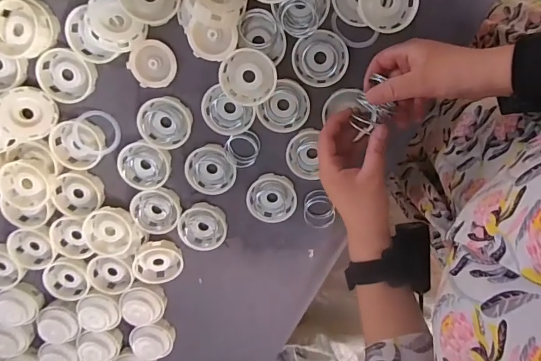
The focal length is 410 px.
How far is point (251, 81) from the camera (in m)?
0.443
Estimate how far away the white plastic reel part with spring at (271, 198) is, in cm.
51.6
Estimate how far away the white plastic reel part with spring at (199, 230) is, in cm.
52.4
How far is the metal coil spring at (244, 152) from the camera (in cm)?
48.9
